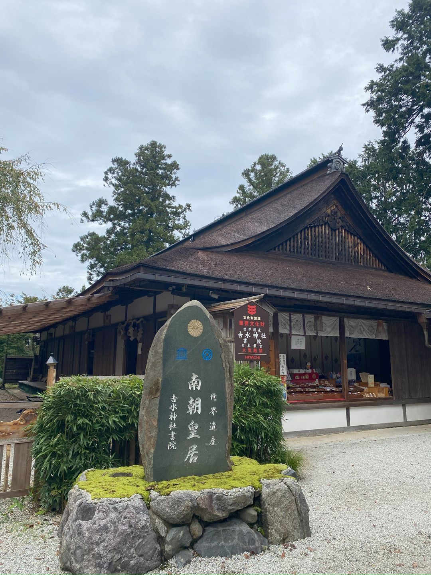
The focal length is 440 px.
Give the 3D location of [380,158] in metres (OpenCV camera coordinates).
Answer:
(8.32, -6.52, 22.03)

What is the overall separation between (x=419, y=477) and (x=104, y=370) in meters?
8.05

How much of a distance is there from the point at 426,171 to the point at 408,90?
3903 mm

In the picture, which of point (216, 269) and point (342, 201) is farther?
point (342, 201)

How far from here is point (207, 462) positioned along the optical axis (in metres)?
4.02

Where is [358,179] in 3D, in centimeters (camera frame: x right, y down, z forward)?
(775, -589, 2370)

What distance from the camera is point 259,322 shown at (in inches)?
245

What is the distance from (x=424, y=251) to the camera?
72.4ft

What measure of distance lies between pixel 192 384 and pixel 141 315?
6206mm

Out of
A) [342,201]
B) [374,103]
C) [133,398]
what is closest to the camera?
[133,398]

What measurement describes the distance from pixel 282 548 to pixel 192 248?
6866 mm

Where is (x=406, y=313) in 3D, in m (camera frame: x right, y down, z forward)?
(4.78, 0.66, 10.95)

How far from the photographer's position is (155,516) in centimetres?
334

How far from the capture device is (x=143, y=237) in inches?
1080

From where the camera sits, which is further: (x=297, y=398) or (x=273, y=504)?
(x=297, y=398)

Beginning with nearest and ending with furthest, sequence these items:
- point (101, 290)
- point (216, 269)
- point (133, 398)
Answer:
point (133, 398), point (216, 269), point (101, 290)

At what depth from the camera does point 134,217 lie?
29.8 metres

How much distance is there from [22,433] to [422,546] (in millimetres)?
4166

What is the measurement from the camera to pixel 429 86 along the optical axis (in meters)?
19.8

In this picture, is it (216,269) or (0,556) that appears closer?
(0,556)

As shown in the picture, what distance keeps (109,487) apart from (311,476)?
343 centimetres

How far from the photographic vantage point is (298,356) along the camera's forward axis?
39.4ft

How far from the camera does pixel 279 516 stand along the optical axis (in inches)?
146
